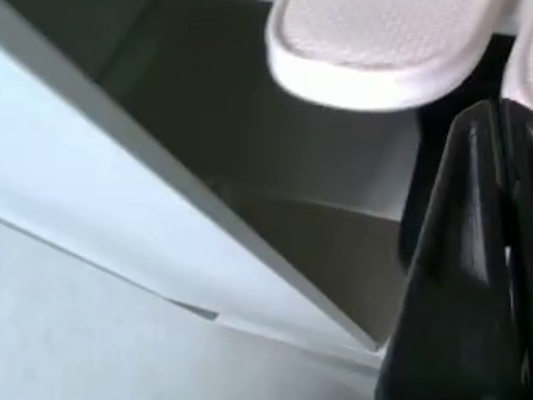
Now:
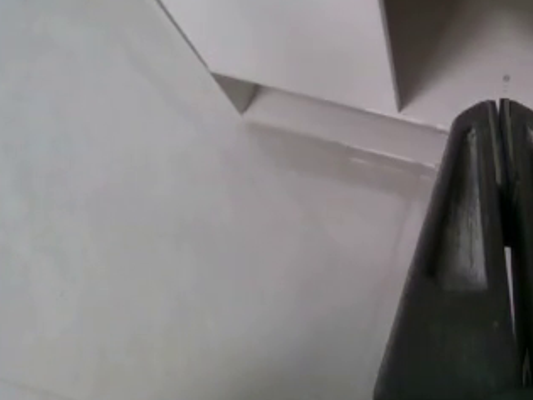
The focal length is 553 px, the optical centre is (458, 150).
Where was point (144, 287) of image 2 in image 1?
out of view
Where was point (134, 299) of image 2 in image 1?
out of view
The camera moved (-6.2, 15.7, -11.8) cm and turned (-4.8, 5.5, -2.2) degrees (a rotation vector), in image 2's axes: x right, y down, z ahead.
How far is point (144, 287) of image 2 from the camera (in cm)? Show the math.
In image 1: out of view, so can't triangulate
Estimated depth ≈ 73.0 cm
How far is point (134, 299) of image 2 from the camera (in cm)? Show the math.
In image 1: out of view, so can't triangulate
Estimated depth ≈ 72.9 cm
